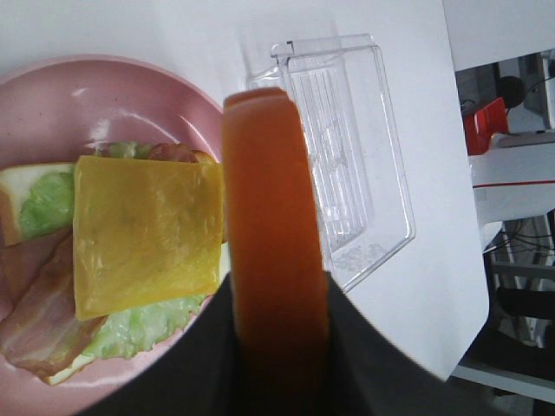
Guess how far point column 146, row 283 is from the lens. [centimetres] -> 23.7 centimetres.
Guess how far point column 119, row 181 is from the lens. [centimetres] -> 22.8 centimetres.
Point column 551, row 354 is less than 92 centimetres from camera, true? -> No.
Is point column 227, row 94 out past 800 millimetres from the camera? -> No.
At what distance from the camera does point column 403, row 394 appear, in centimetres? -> 6.3 centimetres.
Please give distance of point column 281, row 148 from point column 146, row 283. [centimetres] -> 18.0 centimetres.
